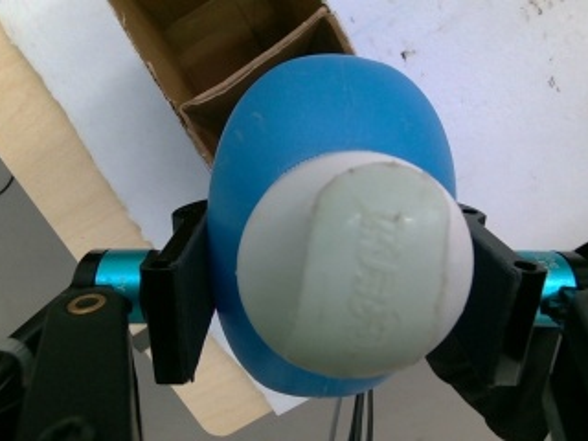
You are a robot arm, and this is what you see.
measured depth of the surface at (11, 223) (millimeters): 1060
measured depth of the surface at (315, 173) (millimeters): 67
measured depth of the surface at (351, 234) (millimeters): 62
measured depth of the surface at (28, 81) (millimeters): 379
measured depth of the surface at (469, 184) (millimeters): 397
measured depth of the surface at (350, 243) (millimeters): 62
